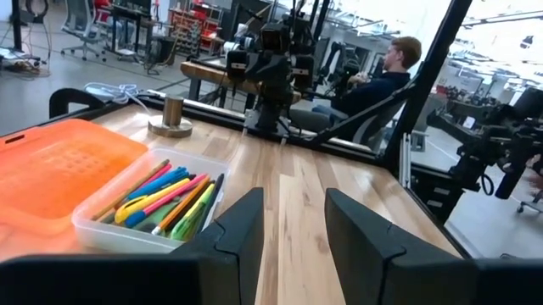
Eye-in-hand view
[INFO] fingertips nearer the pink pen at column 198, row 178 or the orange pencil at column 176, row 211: orange pencil
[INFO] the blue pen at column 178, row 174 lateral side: left
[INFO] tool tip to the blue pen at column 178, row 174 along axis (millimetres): 298
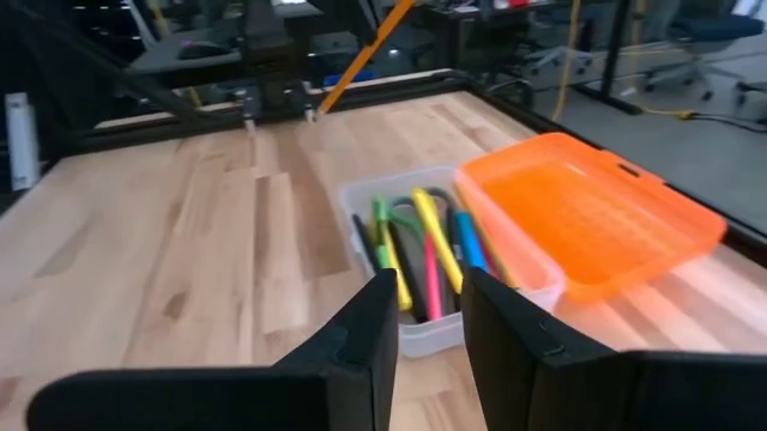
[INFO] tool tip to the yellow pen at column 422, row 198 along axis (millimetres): 269
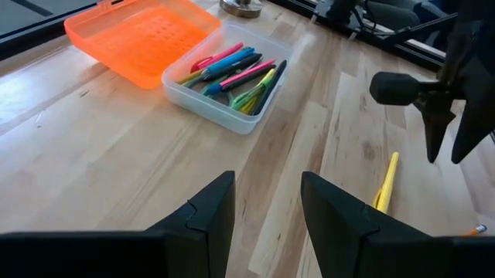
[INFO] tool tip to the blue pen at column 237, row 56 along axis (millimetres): 330
